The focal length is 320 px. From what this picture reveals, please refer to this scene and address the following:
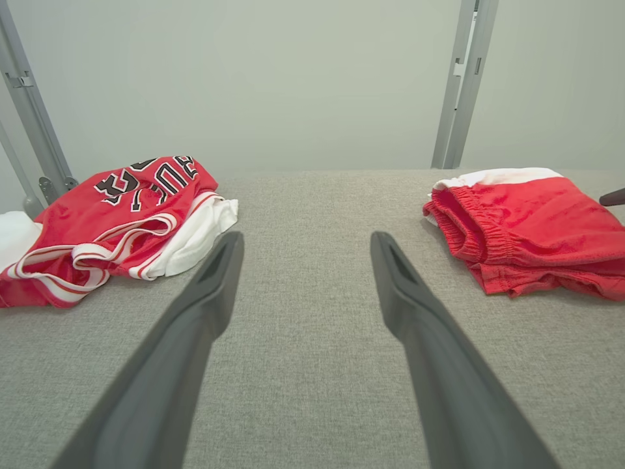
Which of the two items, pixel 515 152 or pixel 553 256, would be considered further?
pixel 515 152

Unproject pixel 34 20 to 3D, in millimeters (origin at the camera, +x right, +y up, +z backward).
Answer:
(-595, 460, -607)

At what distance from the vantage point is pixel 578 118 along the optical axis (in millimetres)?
771

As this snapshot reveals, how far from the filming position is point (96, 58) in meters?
0.661

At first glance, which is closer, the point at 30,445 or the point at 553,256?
the point at 30,445

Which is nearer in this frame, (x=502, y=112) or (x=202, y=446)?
(x=202, y=446)

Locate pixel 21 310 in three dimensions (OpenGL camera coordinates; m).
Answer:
(-0.258, -0.068, -0.262)

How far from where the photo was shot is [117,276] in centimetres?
28.9

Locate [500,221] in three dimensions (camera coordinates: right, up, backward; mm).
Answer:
(164, 12, -283)

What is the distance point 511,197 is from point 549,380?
0.172 metres

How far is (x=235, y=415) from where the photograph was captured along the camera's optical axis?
0.642 ft

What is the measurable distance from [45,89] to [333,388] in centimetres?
91.4

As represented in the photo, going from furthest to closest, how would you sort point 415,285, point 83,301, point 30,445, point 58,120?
1. point 58,120
2. point 83,301
3. point 30,445
4. point 415,285

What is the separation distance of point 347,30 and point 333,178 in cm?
40.4

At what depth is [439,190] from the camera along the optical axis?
0.327 m

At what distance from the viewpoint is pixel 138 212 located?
1.161 ft

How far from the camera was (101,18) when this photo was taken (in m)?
0.619

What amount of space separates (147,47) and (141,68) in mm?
48

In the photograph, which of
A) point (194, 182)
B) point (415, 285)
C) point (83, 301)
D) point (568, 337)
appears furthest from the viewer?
point (194, 182)

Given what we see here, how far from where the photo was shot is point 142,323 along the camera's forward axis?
24.6cm

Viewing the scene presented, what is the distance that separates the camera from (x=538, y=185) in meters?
0.326

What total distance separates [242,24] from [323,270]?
61.7 cm

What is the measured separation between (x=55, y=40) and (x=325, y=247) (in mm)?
791
